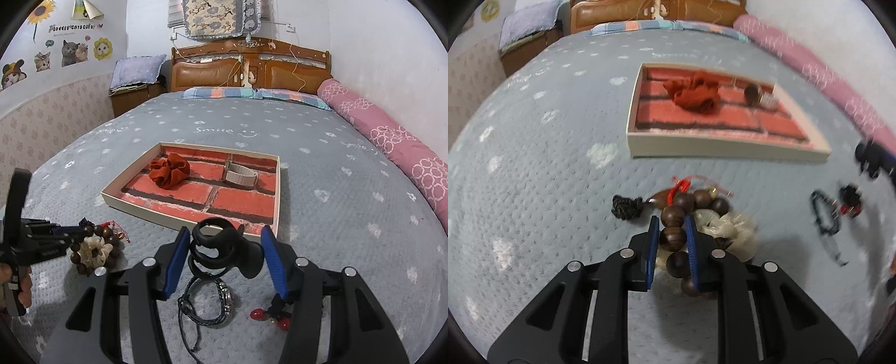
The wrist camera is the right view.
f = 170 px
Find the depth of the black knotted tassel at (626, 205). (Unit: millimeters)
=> Roughly 138 mm
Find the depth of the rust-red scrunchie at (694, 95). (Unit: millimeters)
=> Roughly 225 mm
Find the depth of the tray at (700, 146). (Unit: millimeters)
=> Roughly 184 mm
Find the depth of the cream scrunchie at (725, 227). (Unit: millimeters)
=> Roughly 125 mm
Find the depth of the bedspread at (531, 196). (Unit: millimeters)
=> Roughly 150 mm
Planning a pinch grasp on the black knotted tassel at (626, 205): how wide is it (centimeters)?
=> Roughly 1.9 cm
